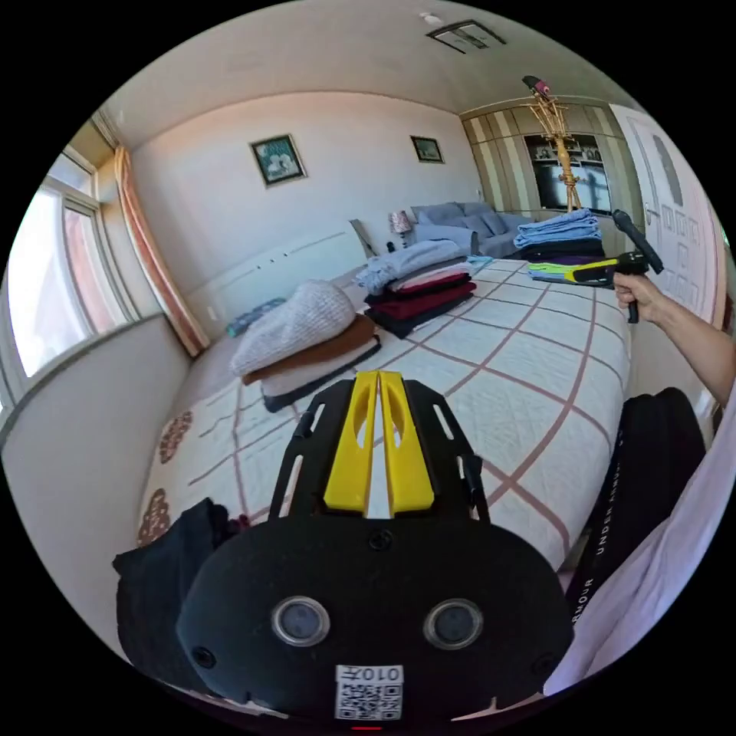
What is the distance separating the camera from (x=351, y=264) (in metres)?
2.62

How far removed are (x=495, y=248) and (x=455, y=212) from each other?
1025 millimetres

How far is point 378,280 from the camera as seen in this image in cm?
70.1

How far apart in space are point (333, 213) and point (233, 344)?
6.703 feet

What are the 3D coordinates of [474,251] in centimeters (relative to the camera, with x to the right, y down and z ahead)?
(123.6, -147.4, 212.6)

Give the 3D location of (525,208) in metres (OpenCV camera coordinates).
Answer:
(3.023, -3.248, 2.751)

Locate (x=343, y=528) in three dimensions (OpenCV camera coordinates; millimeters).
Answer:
(-8, 42, 50)

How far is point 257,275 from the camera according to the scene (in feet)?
7.17

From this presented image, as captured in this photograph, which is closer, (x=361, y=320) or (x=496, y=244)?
(x=361, y=320)

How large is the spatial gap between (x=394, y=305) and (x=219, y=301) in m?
2.35

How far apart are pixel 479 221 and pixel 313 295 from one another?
368.7 cm

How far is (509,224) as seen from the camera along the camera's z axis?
2867 millimetres

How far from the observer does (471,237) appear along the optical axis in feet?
6.63

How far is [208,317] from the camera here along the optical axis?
2.07m

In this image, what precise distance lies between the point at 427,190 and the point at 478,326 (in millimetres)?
3456

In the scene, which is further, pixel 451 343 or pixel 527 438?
pixel 451 343

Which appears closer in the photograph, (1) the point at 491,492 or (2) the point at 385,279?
(1) the point at 491,492

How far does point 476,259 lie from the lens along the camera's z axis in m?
1.32

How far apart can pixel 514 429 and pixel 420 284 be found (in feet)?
1.97

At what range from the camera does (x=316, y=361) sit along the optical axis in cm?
66.7

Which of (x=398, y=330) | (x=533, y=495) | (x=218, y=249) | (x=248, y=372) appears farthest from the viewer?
(x=218, y=249)

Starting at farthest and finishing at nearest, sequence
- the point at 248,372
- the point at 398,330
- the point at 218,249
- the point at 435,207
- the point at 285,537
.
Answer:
the point at 435,207 > the point at 218,249 > the point at 398,330 > the point at 248,372 > the point at 285,537

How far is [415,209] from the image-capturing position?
257.4 cm
